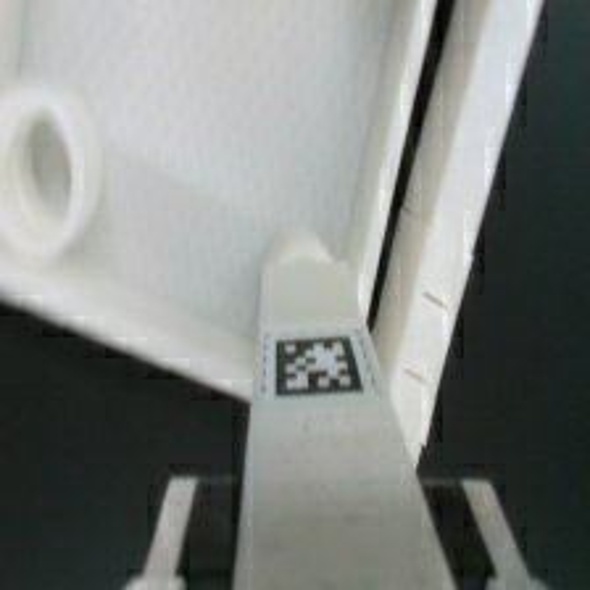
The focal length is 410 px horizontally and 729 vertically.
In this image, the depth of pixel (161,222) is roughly 18.0 cm.
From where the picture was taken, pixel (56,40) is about 16.4 cm away.
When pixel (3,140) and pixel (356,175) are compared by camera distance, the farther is pixel (356,175).
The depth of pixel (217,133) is 17.8 cm.
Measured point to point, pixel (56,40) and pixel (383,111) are 13.3 cm apart.
